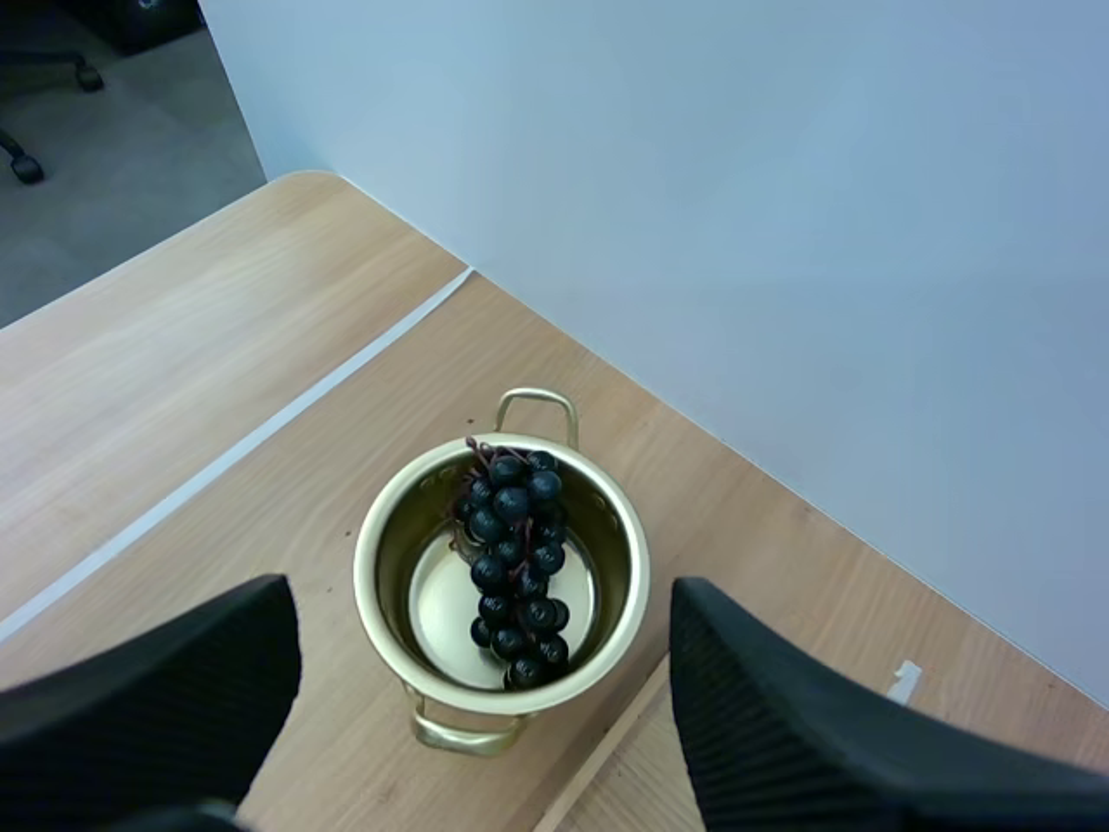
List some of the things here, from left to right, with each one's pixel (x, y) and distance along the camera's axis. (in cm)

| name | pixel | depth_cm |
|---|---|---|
| wooden board | [120, 390] | 50.4 |
| gold metal pot | [416, 598] | 43.1 |
| black grape bunch | [510, 507] | 38.8 |
| wooden board | [636, 779] | 38.1 |

